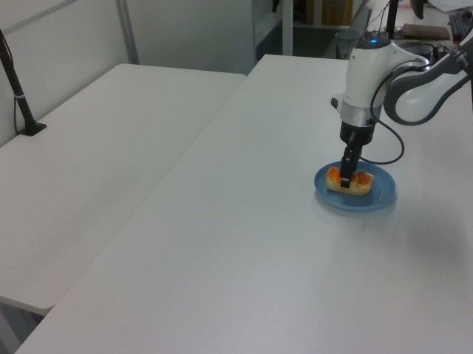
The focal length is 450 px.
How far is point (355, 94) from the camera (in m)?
0.95
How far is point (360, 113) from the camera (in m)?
0.97
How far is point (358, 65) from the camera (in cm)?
91.5
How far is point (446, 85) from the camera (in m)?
0.82
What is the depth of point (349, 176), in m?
1.04
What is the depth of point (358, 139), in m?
1.01
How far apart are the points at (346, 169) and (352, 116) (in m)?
0.13
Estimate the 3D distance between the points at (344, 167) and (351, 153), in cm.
3.5
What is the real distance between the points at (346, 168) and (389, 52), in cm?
27.0
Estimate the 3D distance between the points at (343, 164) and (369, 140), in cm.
7.9
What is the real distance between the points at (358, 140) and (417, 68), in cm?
20.5
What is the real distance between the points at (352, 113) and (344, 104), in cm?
2.9
